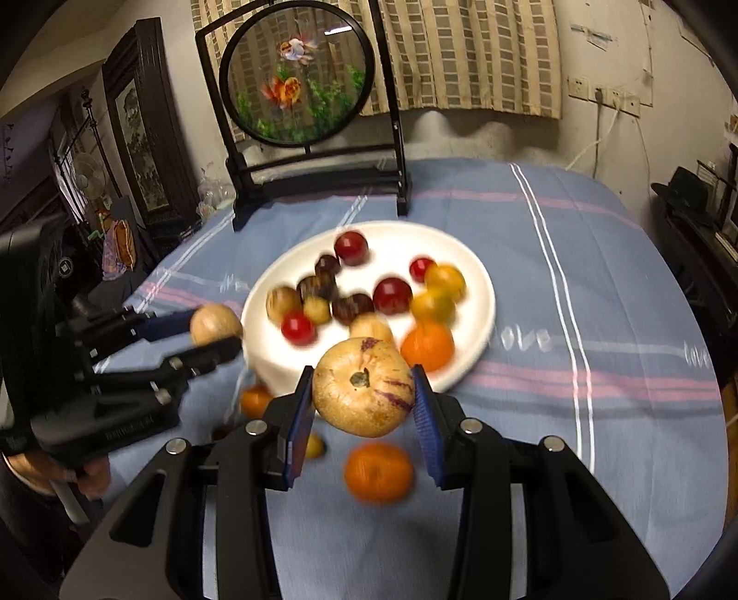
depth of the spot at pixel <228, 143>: 18.4 in
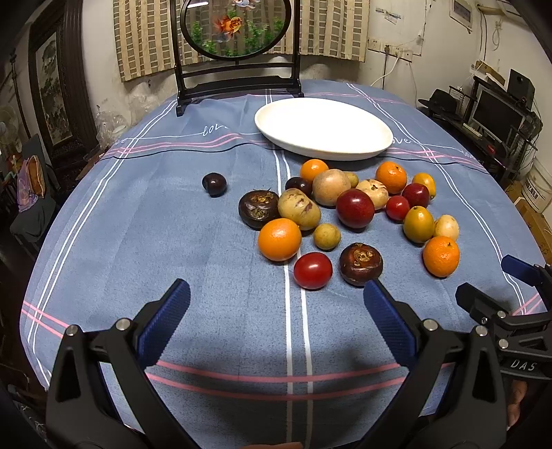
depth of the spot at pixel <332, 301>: 6.4 in
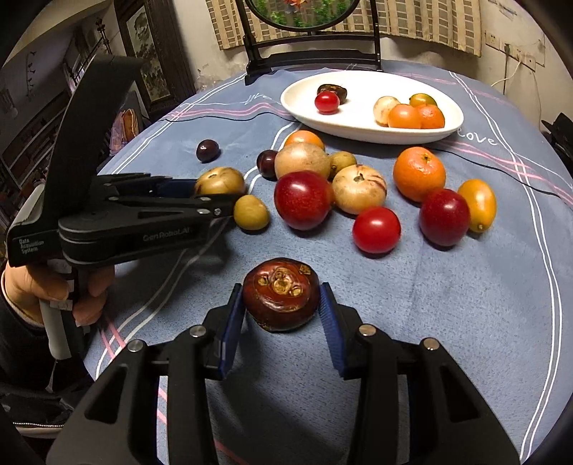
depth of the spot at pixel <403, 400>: 3.0 in
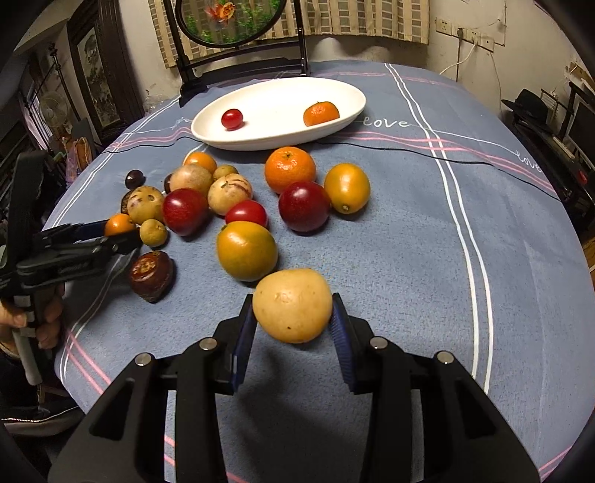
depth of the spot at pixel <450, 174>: 7.5 in
